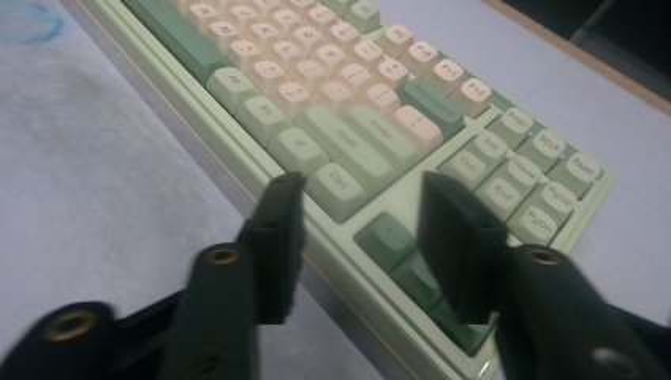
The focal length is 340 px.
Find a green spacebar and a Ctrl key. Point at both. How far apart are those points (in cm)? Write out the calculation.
Green spacebar: at (192, 49), depth ≈ 16.3 cm
Ctrl key: at (336, 192), depth ≈ 13.3 cm
Gap in the image plane ≈ 9.7 cm
Depth gap = 16.3 - 13.3 = 3.0 cm
Distance = √(gap in the image plane² + depth gap²) = √(9.7² + 3.0²) = 10.2 cm
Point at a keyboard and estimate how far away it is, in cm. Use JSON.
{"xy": [309, 89], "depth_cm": 16.8}
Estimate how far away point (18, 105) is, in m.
0.15
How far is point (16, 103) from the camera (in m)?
0.15
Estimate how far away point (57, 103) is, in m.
0.16
